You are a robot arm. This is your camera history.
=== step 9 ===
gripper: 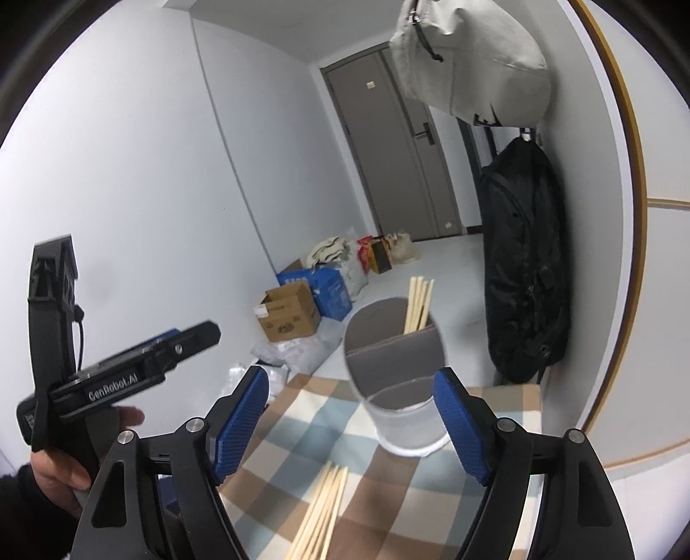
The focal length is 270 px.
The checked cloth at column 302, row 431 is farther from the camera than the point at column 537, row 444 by 31.5 cm.
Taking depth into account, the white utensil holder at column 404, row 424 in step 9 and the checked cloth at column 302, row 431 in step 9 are 20.2 cm apart.
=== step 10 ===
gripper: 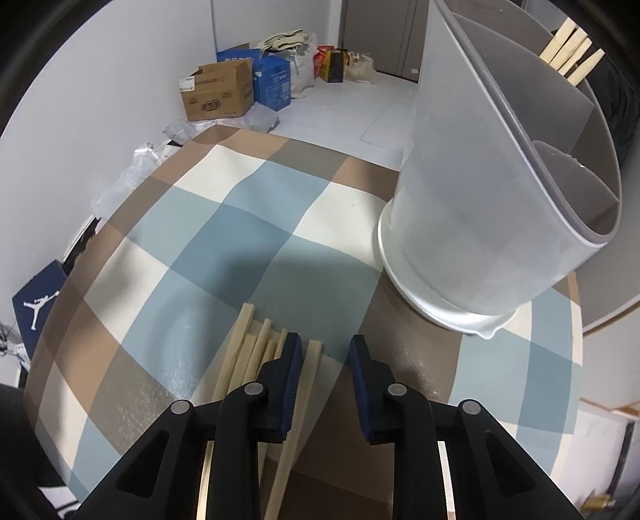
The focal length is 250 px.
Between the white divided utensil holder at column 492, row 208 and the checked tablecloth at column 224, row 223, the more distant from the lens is the checked tablecloth.
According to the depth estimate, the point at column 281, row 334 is 12.5 cm from the camera.
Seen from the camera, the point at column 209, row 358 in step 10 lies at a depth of 11.6 cm.
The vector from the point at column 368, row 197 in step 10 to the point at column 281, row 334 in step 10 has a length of 11.9 cm.
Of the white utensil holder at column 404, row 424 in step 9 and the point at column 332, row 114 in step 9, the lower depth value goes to the white utensil holder at column 404, row 424 in step 9.
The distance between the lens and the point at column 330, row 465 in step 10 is 9.5 cm.
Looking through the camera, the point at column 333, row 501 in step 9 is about 25.6 cm away.
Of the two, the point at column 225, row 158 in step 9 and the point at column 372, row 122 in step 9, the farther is the point at column 372, row 122 in step 9.
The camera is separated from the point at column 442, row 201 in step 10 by 8.1 cm.
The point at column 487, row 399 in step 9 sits 32.1 cm from the camera.
